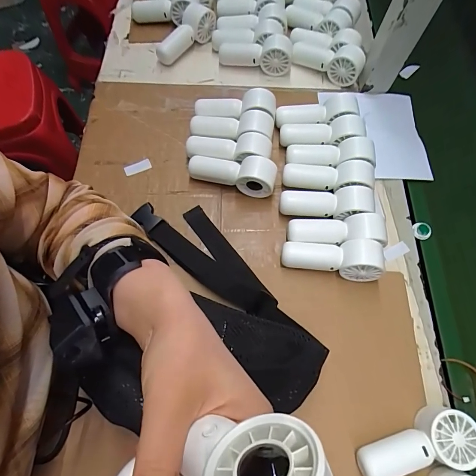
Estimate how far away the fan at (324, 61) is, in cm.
48.0
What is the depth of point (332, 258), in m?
0.337
